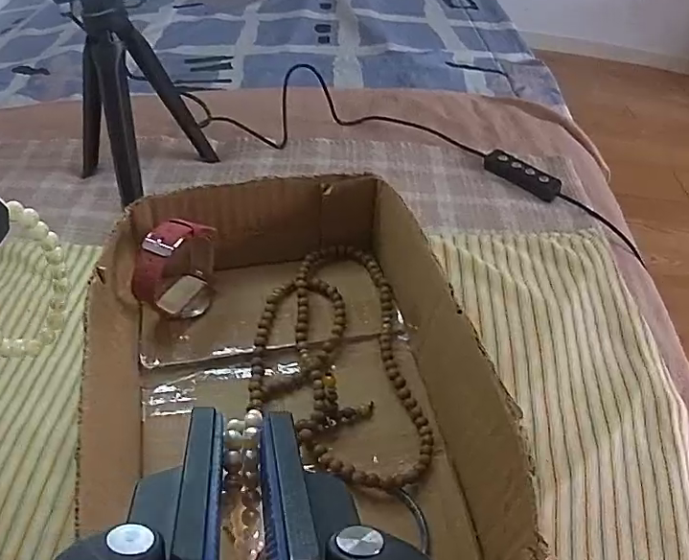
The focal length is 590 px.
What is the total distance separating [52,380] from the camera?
31.5 centimetres

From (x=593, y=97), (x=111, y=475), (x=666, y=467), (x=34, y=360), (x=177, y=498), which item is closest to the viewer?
(x=177, y=498)

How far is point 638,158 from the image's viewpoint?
1202 millimetres

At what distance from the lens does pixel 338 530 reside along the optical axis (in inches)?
3.09

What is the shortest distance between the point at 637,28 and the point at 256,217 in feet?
5.592

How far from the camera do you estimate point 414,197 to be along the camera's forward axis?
18.23 inches

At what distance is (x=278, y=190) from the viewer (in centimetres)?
36.5

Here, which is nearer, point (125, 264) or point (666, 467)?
point (666, 467)

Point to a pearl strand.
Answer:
(242, 449)

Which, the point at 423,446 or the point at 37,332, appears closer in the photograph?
the point at 423,446

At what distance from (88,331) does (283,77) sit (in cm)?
48.0

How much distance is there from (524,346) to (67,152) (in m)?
0.436

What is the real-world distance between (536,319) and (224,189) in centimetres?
21.1

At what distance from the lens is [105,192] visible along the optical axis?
0.465 metres

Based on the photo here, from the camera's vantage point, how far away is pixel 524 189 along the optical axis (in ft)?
1.567

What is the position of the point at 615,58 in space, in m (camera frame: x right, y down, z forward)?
(0.882, -0.671, 1.629)

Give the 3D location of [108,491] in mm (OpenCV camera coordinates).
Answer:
(-98, 92, 227)

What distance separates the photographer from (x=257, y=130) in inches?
21.10
